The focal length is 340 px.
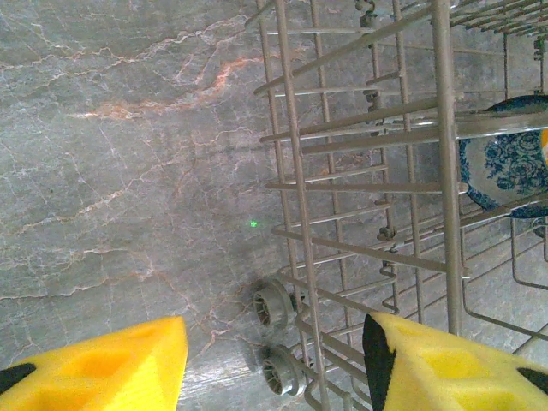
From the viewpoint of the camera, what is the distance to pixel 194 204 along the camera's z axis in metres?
0.23

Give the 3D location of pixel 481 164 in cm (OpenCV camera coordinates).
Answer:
(23.4, -4.6, 36.9)

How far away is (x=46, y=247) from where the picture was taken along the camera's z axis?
0.611 ft

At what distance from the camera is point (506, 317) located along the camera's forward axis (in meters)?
0.47

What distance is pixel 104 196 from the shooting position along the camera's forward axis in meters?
0.20

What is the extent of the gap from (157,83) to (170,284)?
0.429 ft

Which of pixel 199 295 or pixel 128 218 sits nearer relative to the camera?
pixel 128 218

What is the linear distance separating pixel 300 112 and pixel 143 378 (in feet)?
0.78

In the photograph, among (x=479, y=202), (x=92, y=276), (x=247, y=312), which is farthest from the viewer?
(x=479, y=202)

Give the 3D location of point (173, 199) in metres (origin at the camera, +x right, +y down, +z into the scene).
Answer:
(-0.064, -0.005, 0.222)

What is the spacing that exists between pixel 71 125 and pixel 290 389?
0.22 meters

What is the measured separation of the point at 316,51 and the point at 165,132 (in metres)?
0.14

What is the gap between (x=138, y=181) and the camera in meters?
0.21

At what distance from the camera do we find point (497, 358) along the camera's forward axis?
6.6 cm

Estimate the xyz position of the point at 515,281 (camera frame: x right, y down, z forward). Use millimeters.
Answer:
(350, 107, 474)

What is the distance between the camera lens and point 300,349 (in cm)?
28.0

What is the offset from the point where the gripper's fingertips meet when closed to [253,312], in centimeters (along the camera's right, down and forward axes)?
(-1.4, 4.7, 16.3)

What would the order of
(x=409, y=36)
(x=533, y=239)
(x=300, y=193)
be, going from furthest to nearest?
(x=533, y=239)
(x=409, y=36)
(x=300, y=193)

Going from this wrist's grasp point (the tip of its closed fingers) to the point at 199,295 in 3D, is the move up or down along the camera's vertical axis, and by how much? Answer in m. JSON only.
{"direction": "down", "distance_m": 0.028}

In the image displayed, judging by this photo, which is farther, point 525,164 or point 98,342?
point 525,164

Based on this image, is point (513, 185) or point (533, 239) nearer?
point (513, 185)

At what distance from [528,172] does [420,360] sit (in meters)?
0.38

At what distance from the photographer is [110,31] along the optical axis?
19.8 centimetres

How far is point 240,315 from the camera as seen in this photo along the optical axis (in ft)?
0.82

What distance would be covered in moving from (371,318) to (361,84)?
0.882ft

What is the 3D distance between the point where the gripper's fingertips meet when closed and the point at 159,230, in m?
0.14

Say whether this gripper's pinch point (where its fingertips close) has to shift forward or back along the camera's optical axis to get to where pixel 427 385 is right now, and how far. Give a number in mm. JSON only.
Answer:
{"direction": "back", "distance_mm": 36}
